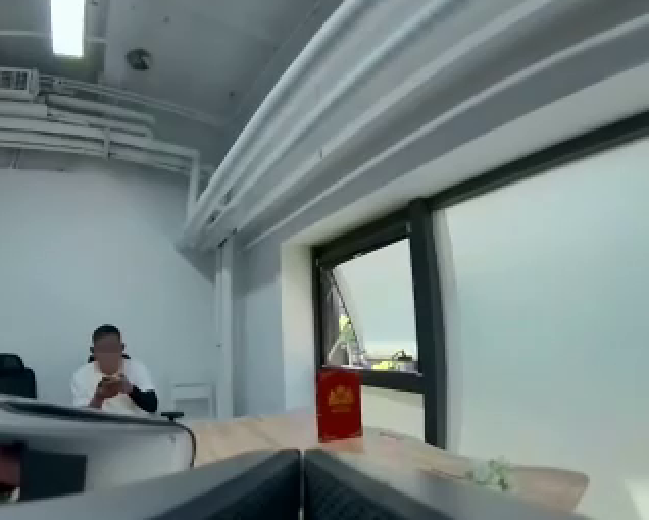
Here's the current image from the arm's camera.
the surface at (215, 284) distance from viewpoint - 8.2 ft
more remote of the surface at (125, 98) and the surface at (341, 400) - The surface at (125, 98)
shallower of the surface at (182, 166) and the surface at (482, 98) - The surface at (482, 98)
greater camera distance (the surface at (152, 202), the surface at (125, 325)) - The surface at (152, 202)
spatial distance the surface at (341, 400) to the surface at (182, 166) - 7.6 ft
